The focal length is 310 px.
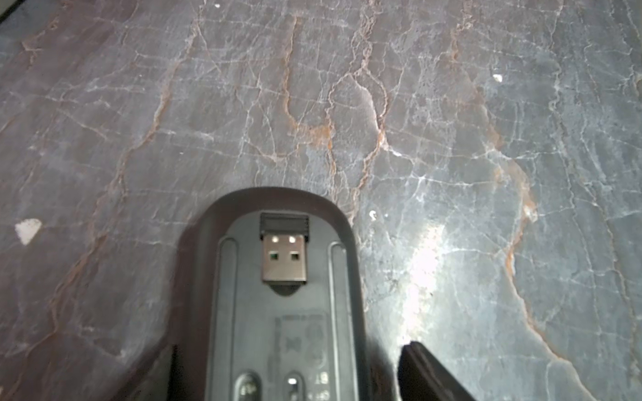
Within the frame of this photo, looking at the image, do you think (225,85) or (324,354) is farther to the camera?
(225,85)

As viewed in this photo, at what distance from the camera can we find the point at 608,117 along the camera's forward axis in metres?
0.168

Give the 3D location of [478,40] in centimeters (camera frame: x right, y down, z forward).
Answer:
(8.4, -8.1, 17.2)

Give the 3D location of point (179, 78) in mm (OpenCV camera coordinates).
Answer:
(-65, -52, 133)

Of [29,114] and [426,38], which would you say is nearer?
[29,114]

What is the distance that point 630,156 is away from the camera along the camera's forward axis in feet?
0.528

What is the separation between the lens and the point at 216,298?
8.3 centimetres

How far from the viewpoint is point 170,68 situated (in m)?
0.134

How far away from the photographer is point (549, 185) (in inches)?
5.81

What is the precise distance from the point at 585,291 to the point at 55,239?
200 mm

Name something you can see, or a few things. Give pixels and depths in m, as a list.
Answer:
- upturned black mouse (282, 340): 0.083 m
- wireless mouse receiver (283, 254): 0.090 m

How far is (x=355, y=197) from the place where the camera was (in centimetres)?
12.9

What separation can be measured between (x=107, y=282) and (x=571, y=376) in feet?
0.540

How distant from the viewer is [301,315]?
8.6cm

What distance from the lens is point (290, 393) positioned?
79mm

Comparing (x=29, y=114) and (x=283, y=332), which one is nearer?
(x=283, y=332)

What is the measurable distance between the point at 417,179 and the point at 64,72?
161 millimetres

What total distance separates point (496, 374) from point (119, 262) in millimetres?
136
